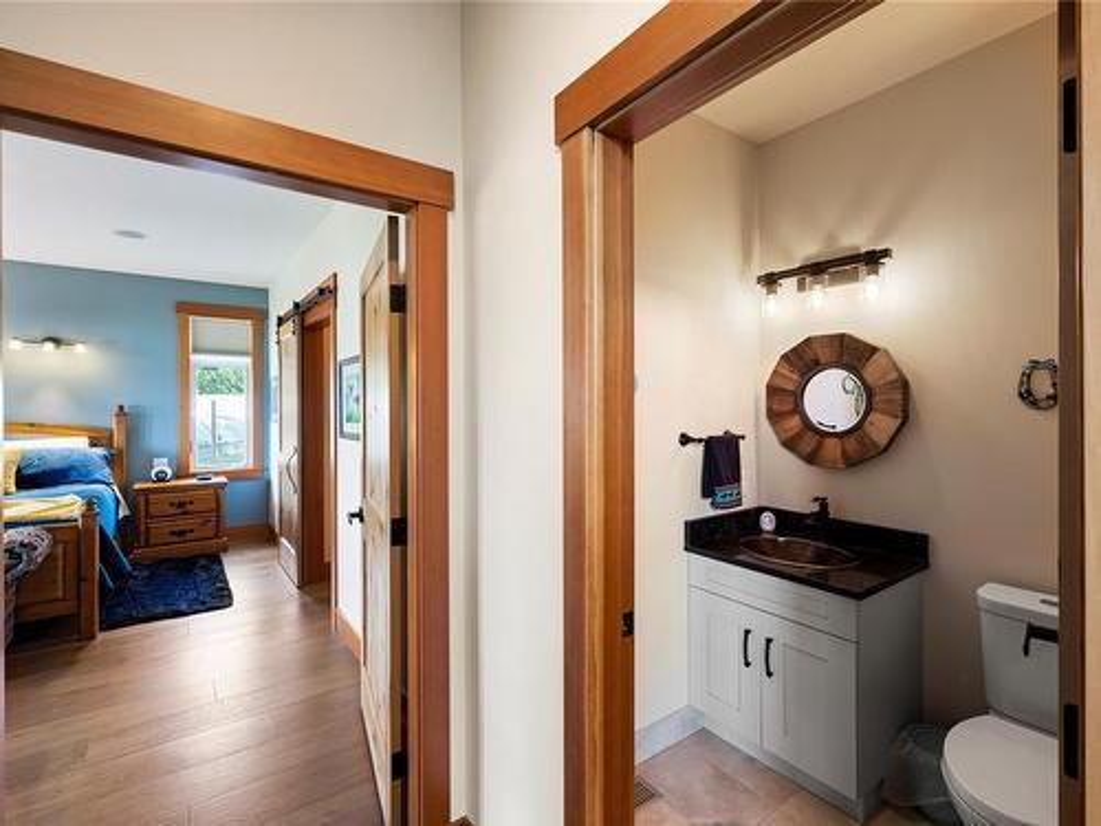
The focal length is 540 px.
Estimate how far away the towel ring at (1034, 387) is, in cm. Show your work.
Opposite edges: (1037, 358), (1037, 411)
True span ≈ 18.1 cm
Span in pixels = 411 - 358 = 53 px
Distance from the camera = focal length · true span / span in pixels = 540 · 18.1 / 53 = 184.4 cm
